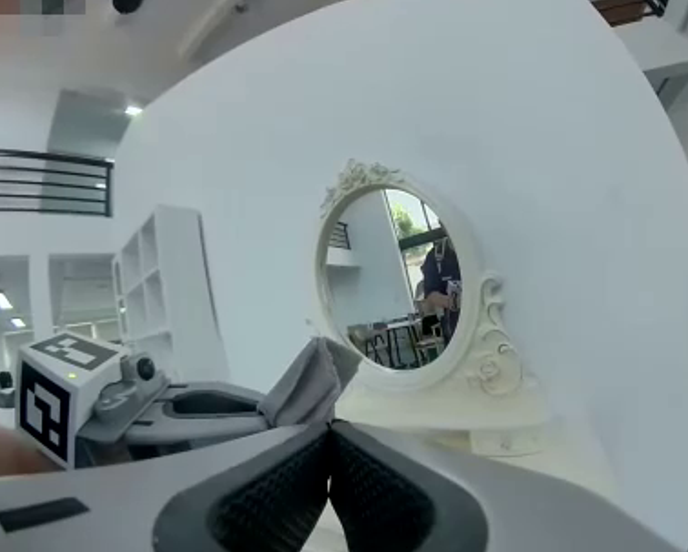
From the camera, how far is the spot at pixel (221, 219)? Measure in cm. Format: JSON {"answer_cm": 128.2}
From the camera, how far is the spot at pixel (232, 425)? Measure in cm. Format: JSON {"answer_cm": 14.8}
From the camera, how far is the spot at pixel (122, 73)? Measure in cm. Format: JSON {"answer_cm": 319.1}
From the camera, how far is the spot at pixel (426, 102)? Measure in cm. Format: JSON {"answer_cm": 73.1}
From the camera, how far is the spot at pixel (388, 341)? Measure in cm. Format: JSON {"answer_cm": 80.3}
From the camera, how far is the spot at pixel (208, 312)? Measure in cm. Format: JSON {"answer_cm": 134.0}
